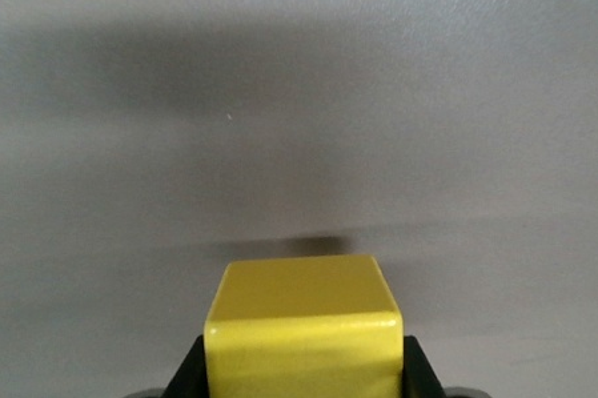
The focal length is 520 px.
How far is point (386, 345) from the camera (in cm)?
12.8
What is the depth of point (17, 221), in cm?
18.2
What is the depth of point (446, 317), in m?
0.205
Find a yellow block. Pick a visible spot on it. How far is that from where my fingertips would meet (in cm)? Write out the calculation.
Where the fingertips would meet: at (308, 358), depth ≈ 16.4 cm
Yellow block: at (302, 332), depth ≈ 12.6 cm
Ahead = object depth − fingertip depth = 12.6 − 16.4 = -3.8 cm
Right of the fingertips ≈ 0.1 cm
Down from the fingertips ≈ -2.0 cm
Distance = √(ahead² + right² + down²) = √((-3.8)² + 0.1² + (-2.0)²) = 4.3 cm
